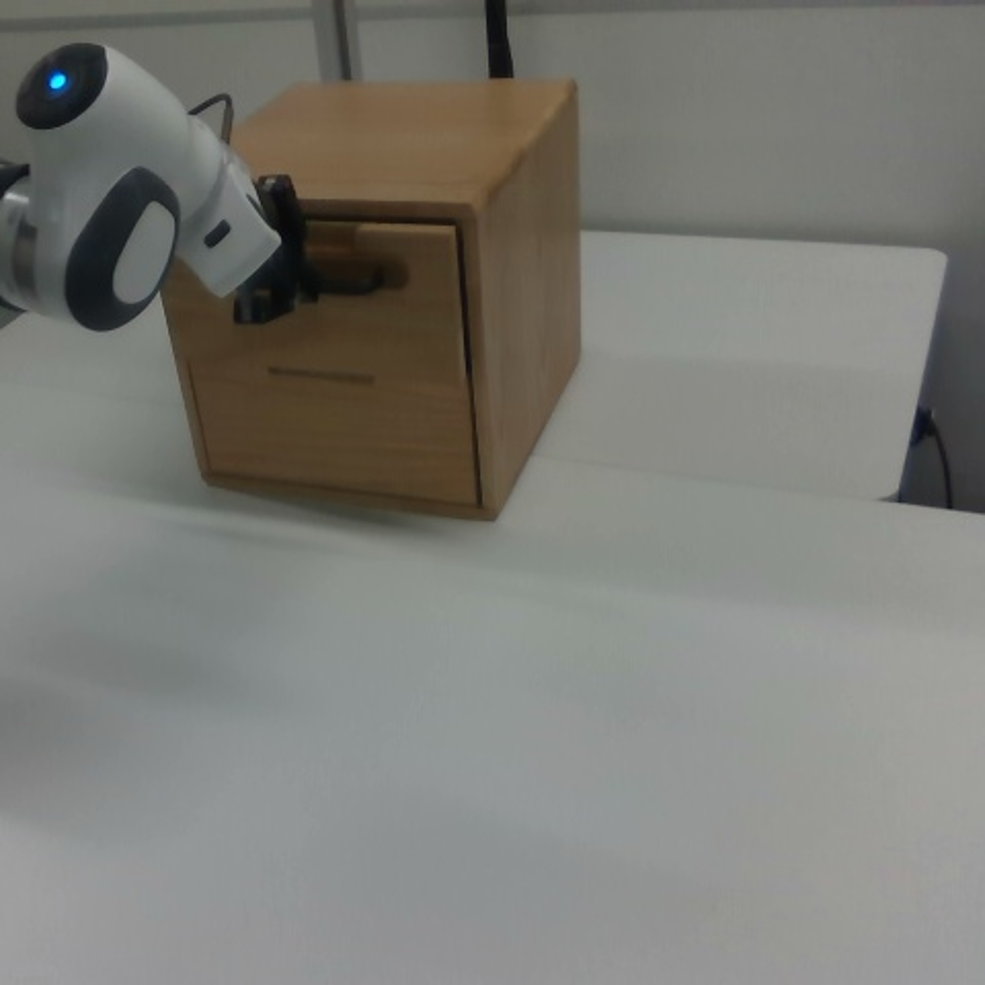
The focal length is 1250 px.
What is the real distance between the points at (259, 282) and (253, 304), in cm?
1.9
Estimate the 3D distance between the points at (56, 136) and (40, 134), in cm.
1.3
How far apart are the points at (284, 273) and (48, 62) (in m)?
0.286
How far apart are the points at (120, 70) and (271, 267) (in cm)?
25.1
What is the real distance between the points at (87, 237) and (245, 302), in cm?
22.7
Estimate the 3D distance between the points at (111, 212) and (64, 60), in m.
0.102
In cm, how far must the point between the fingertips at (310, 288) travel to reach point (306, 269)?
2.5
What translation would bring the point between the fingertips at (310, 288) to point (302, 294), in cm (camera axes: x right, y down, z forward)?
-0.7, 1.0, -2.5
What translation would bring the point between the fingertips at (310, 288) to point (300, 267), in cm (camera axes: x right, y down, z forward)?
-0.9, -1.4, -2.4
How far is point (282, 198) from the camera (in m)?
1.046
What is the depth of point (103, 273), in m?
0.821
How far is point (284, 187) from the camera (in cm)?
104.2
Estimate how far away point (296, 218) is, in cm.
106.3
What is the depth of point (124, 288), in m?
0.839
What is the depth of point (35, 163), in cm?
81.3
